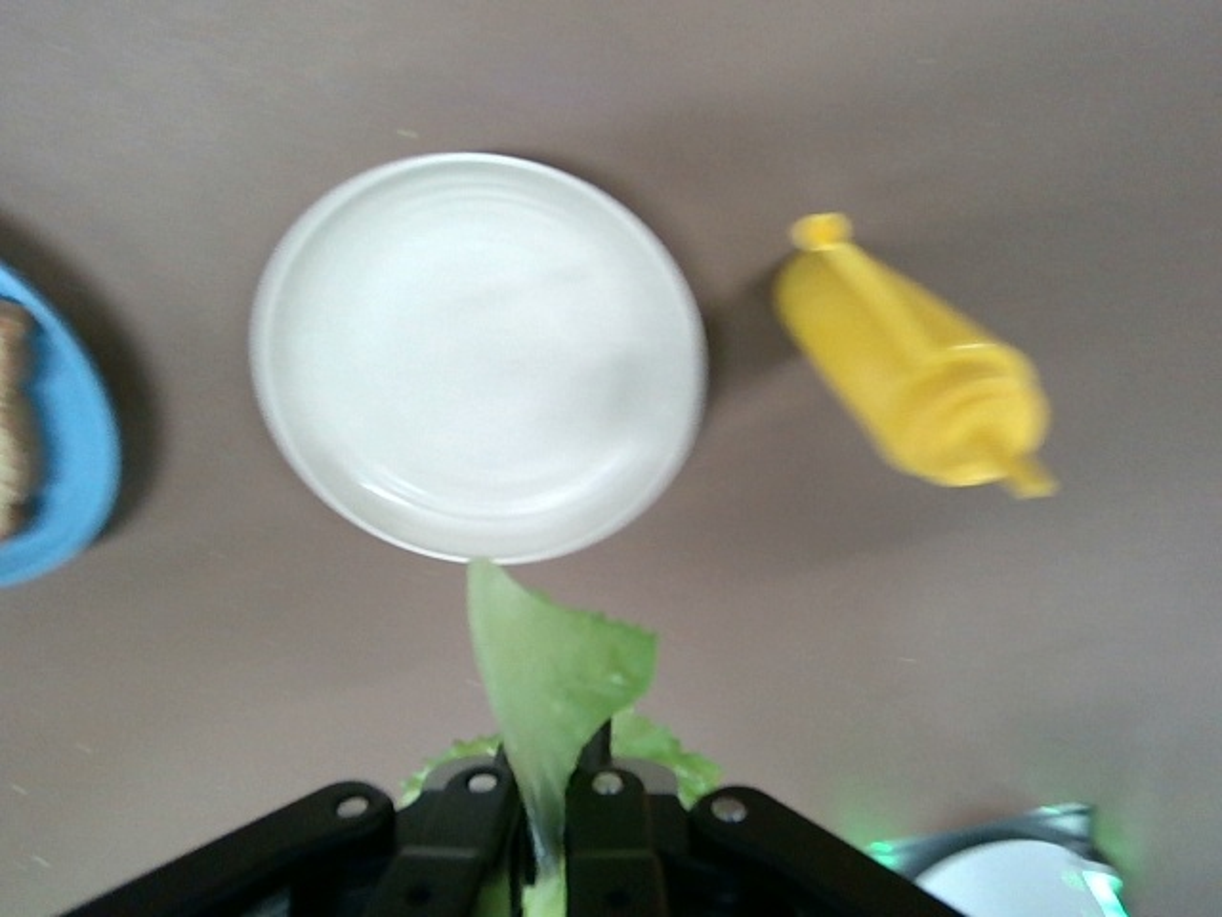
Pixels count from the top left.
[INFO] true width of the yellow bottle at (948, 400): 4.8 cm
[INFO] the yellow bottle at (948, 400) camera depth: 21.5 cm
